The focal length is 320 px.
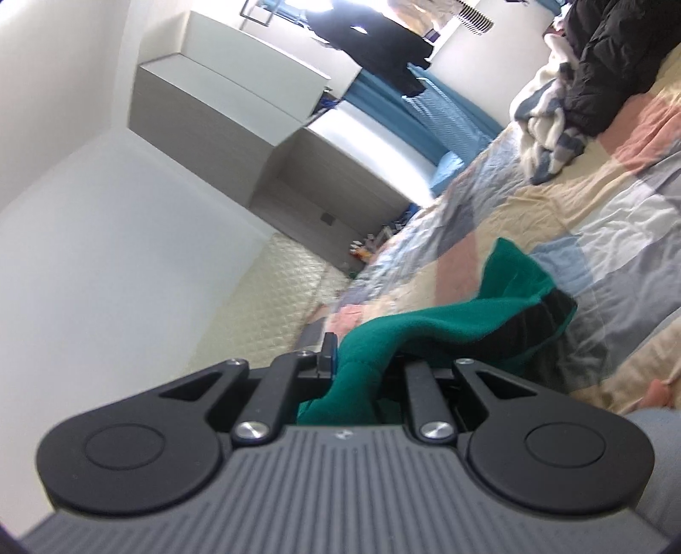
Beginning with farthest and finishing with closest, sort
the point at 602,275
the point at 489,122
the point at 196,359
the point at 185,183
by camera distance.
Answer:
the point at 489,122 > the point at 185,183 > the point at 196,359 > the point at 602,275

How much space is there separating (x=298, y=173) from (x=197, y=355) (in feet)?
4.199

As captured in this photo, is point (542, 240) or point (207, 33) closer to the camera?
point (542, 240)

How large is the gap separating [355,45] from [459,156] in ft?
2.845

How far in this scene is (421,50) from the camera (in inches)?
51.44

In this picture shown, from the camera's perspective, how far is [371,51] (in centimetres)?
133.7

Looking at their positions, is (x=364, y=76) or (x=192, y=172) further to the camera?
(x=364, y=76)

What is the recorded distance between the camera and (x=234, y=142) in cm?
150.9

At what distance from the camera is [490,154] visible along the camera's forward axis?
950mm

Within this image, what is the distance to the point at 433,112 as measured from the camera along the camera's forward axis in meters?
1.608

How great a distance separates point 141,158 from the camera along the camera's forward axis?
1.629 m

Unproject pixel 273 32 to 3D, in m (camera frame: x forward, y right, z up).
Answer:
(1.893, -0.559, 1.760)

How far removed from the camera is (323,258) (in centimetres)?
185.1

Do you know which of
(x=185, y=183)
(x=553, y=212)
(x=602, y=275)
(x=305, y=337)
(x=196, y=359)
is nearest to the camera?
(x=602, y=275)

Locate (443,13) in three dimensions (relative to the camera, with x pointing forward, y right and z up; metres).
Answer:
(1.265, 0.532, 1.368)

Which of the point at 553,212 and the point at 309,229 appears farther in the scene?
the point at 309,229

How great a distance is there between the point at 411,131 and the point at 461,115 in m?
0.592

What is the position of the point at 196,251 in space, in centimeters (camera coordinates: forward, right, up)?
(154.2, -79.0, 6.4)

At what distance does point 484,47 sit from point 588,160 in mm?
1918

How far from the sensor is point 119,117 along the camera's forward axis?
1536 millimetres

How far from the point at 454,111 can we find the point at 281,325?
1.591 m

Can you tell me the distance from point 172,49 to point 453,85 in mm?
1997

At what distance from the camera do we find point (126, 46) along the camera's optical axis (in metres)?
1.146
